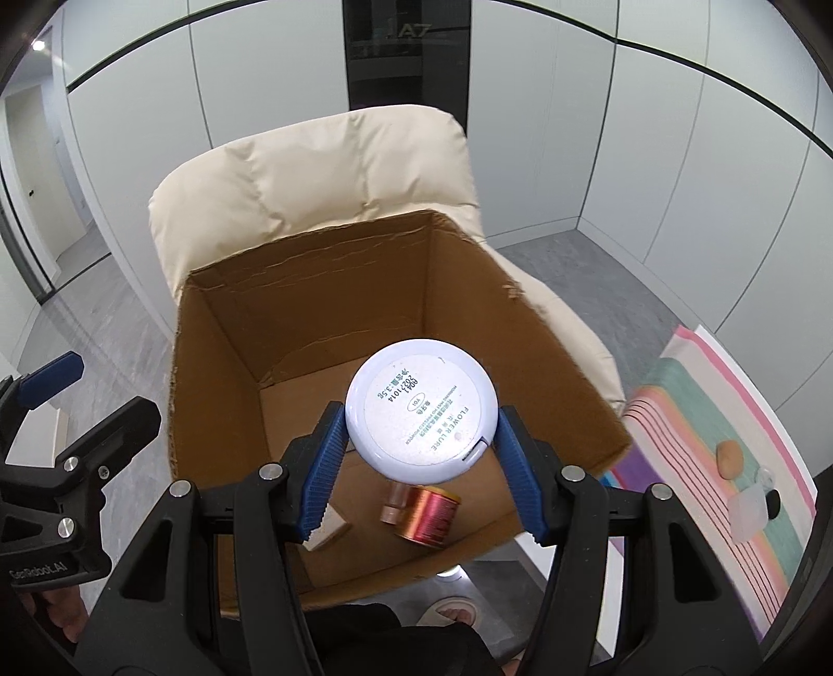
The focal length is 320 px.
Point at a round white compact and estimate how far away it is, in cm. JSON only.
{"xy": [420, 402], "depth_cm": 11.3}
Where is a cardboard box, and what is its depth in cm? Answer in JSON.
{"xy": [279, 322], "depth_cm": 36.3}
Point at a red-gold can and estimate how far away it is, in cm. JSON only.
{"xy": [426, 519], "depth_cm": 27.6}
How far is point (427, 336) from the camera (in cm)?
47.9
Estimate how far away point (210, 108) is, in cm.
52.0
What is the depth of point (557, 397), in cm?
22.9
